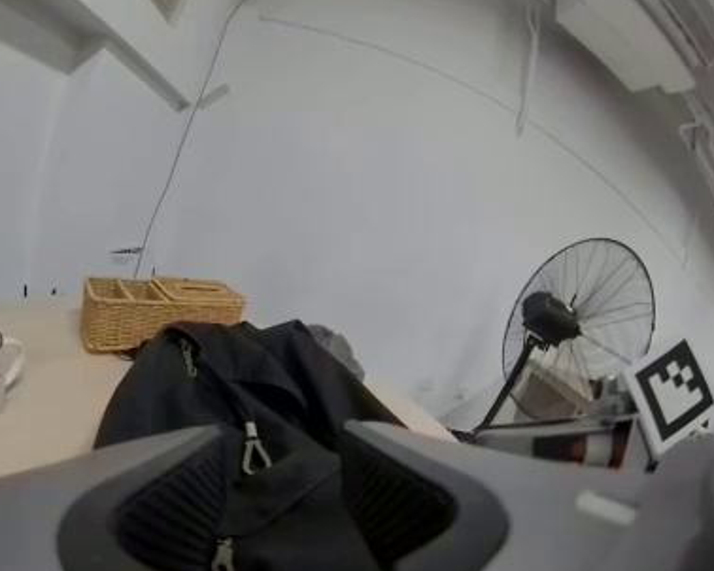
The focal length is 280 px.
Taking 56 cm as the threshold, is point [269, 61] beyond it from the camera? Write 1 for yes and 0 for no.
1
